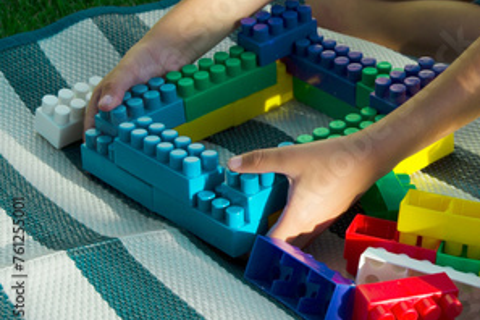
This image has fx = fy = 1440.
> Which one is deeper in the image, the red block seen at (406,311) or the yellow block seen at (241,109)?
yellow block
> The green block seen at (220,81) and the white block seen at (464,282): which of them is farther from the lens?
green block
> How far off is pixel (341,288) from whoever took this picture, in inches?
31.8
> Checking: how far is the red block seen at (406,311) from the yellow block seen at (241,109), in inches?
11.0
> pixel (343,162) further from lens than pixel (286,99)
nope
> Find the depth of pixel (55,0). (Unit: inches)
49.1
